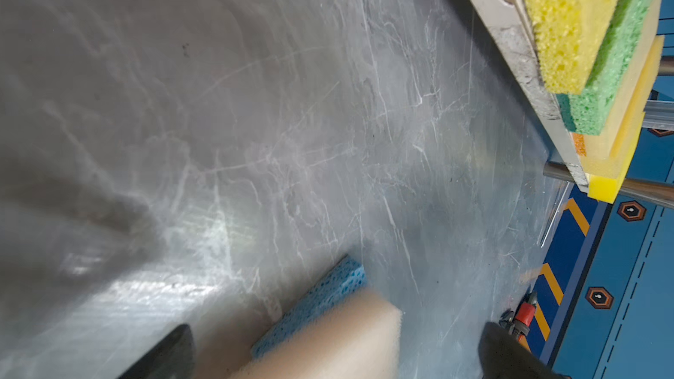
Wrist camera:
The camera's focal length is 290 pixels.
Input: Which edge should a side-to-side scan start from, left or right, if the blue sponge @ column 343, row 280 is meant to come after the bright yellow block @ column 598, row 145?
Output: right
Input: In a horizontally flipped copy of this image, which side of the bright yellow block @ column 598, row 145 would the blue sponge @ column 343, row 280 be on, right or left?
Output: right
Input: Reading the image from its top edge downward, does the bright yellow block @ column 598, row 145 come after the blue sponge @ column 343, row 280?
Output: no
